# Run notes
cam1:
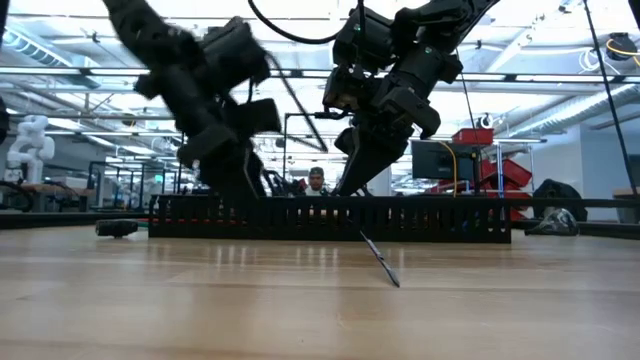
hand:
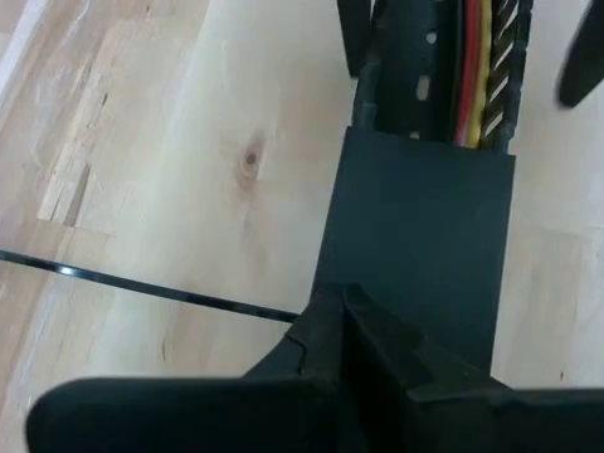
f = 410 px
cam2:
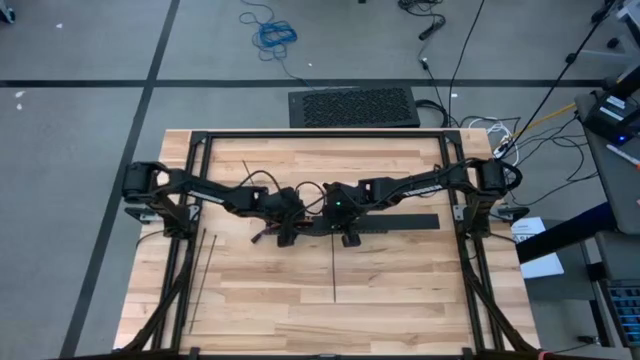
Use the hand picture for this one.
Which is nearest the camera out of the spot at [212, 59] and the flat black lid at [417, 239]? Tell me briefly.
The flat black lid at [417, 239] is in front.
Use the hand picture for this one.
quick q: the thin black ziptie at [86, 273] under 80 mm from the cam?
no
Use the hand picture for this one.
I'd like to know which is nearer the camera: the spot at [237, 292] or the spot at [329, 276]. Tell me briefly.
The spot at [329, 276] is closer to the camera.
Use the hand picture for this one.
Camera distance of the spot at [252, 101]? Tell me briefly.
Maybe 149 mm.
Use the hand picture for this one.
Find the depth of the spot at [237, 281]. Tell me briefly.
I'd say 139 mm.
